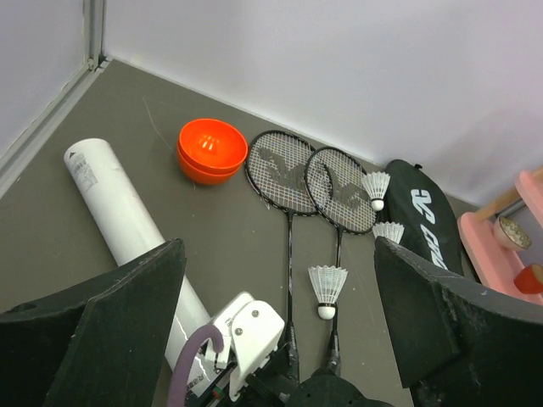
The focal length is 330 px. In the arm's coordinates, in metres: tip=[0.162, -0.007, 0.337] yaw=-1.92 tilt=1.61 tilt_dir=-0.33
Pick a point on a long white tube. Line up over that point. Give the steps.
Long white tube: at (131, 233)
Going straight down, the gripper lands at: (160, 398)
Error right in the image ~ -0.086 m
Error up in the image ~ 0.167 m
Image right, in the arm's axes = (cos(yaw), sin(yaw)) = (cos(-1.92), sin(-1.92)) = (-0.342, -0.940)
Image up, in the arm's axes = (-sin(yaw), cos(yaw)) = (0.940, -0.342)
Move = error right * image right + error up * image up = -0.086 * (-0.342, -0.940) + 0.167 * (0.940, -0.342) = (0.186, 0.024) m
New position = tip + move = (0.162, -0.007) + (0.186, 0.024) = (0.348, 0.017) m
Distance to move = sqrt(0.186**2 + 0.024**2) = 0.188 m
Lined up before moving (within 0.02 m)? 0.188 >= 0.02, so no
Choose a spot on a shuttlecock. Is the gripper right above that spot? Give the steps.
Shuttlecock: at (327, 279)
Going straight down, the gripper lands at: (160, 398)
Error right in the image ~ 0.208 m
Error up in the image ~ 0.178 m
Image right, in the arm's axes = (cos(yaw), sin(yaw)) = (cos(-1.92), sin(-1.92)) = (-0.342, -0.940)
Image up, in the arm's axes = (-sin(yaw), cos(yaw)) = (0.940, -0.342)
Move = error right * image right + error up * image up = 0.208 * (-0.342, -0.940) + 0.178 * (0.940, -0.342) = (0.096, -0.256) m
New position = tip + move = (0.162, -0.007) + (0.096, -0.256) = (0.258, -0.263) m
Distance to move = sqrt(0.096**2 + (-0.256)**2) = 0.273 m
Lined up (within 0.02 m)? 0.273 >= 0.02, so no
